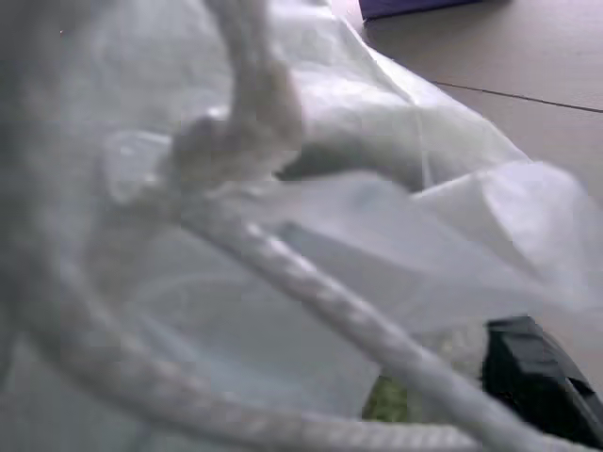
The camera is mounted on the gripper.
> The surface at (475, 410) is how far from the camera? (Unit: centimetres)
7 cm
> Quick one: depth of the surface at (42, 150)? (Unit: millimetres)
106 mm
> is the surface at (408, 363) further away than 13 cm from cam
No
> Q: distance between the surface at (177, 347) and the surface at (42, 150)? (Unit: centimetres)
7 cm
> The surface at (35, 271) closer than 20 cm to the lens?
Yes
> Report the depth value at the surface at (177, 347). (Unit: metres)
0.08 m
